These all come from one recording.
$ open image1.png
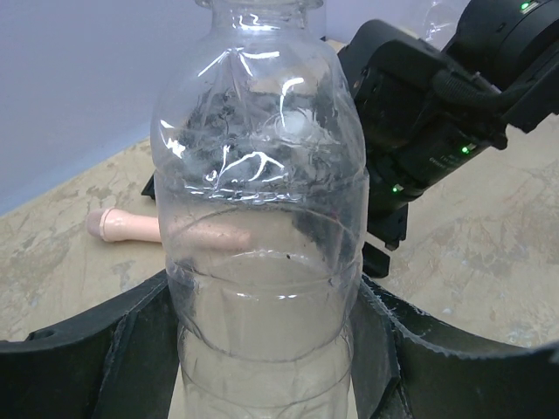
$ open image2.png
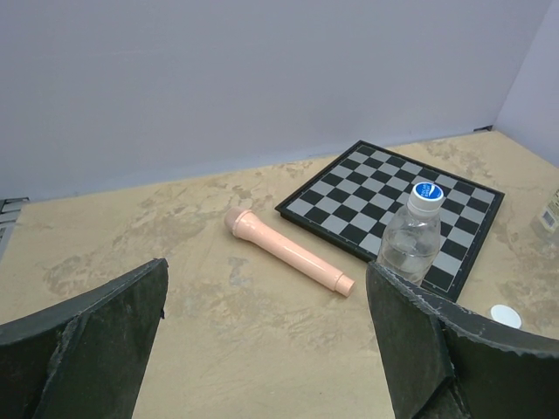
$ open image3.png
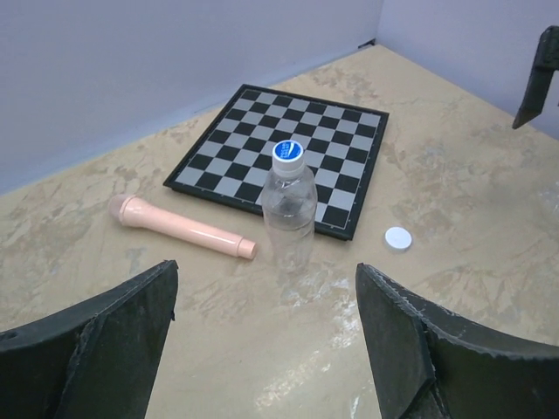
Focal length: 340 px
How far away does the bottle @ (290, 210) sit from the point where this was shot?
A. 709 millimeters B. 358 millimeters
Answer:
B
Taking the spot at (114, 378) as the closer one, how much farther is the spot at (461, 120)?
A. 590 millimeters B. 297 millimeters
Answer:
A
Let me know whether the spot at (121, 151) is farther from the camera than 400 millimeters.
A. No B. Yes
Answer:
B
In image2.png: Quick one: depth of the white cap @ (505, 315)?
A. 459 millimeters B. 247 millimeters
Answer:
A
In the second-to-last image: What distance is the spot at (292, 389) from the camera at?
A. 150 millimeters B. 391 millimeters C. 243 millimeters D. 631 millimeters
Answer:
B
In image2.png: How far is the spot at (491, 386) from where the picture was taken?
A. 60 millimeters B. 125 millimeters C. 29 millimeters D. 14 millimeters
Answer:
A
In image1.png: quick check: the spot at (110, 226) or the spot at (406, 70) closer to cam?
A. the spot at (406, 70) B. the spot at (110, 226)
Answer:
A
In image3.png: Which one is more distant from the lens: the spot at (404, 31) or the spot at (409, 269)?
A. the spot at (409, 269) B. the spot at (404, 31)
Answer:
B
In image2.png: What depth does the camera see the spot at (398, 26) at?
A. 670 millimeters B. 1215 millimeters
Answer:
A
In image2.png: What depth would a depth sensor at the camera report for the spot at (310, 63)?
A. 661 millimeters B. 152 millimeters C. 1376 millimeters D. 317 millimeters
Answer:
A
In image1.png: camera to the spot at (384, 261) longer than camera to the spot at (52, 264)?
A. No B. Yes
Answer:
A
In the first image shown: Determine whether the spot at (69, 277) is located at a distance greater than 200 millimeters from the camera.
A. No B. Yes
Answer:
B
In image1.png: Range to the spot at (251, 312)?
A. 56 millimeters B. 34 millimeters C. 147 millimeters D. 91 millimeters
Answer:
D
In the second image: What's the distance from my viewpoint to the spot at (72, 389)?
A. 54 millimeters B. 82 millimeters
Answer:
B
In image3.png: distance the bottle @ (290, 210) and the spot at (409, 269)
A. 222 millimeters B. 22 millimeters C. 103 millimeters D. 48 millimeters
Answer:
A
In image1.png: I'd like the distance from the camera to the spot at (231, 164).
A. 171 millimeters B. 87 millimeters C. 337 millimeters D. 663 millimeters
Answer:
B
